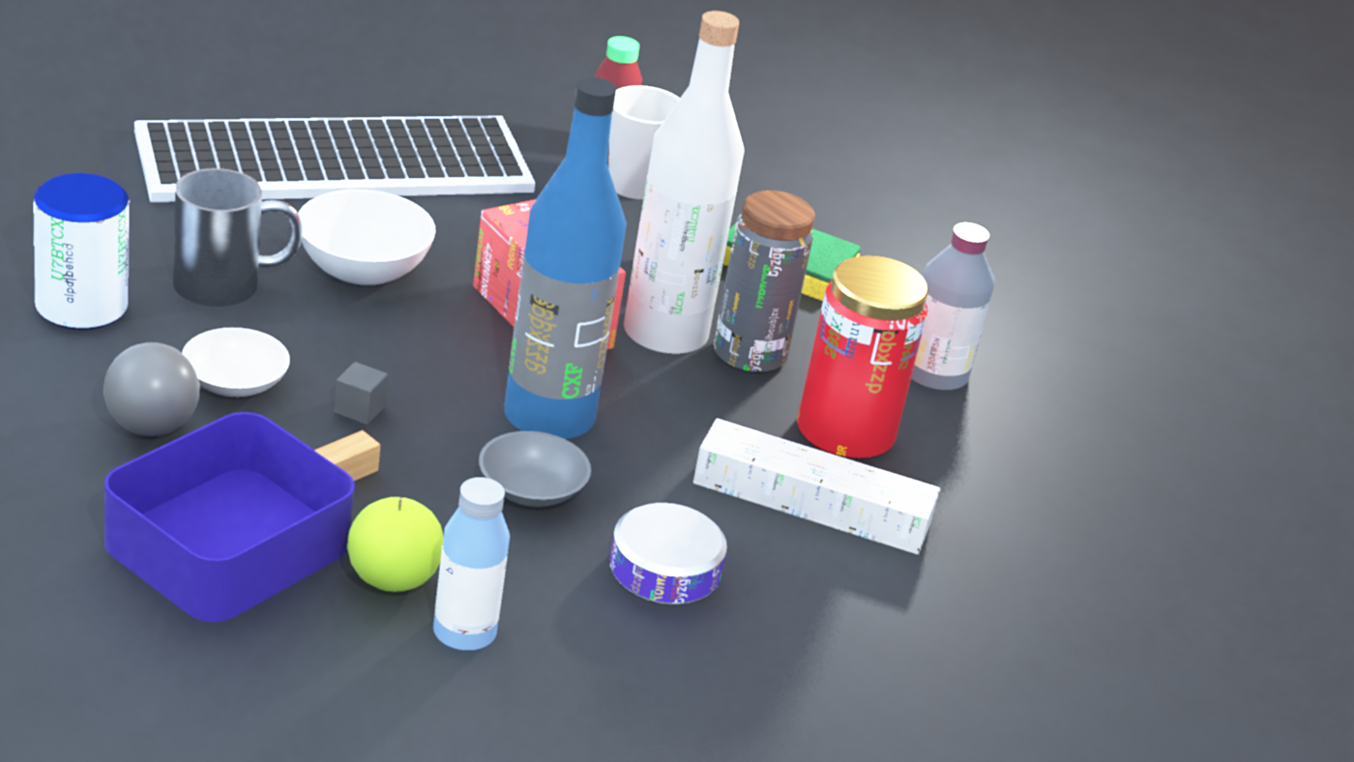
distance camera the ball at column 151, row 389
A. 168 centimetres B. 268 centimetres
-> A
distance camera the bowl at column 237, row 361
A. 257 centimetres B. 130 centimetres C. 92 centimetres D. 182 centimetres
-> D
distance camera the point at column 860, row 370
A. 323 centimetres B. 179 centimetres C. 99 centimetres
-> B
